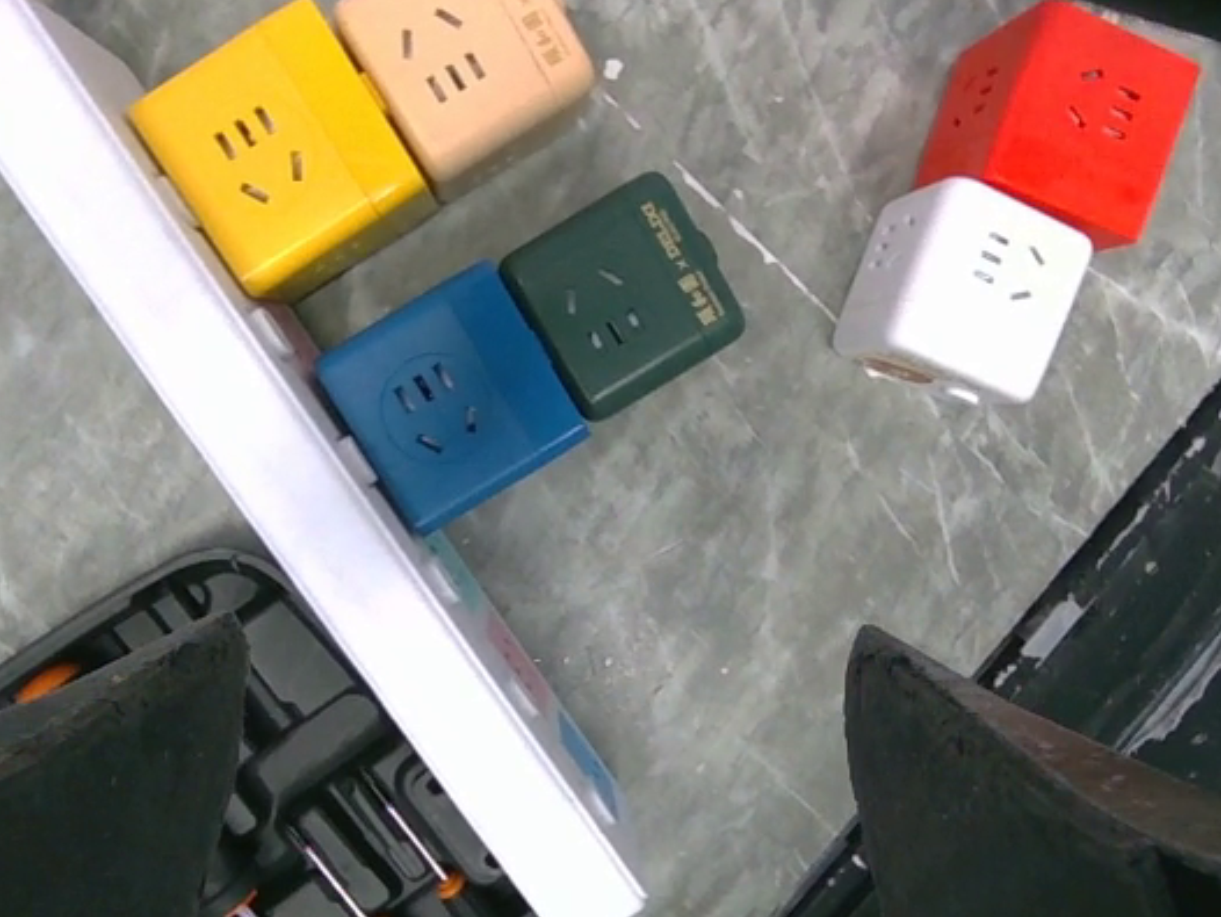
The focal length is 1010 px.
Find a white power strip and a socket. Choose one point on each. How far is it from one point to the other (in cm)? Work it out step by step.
White power strip: at (38, 89), depth ~ 24.6 cm
Socket: at (976, 263), depth ~ 31.5 cm
Difference in the image plane ~ 26.0 cm
Depth difference = 31.5 - 24.6 = 6.9 cm
Total distance = sqrt(difference in the image plane**2 + depth difference**2) = sqrt(26.0**2 + 6.9**2) = 26.9 cm
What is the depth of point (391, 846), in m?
0.338
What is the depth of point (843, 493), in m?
0.377
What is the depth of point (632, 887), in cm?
29.4
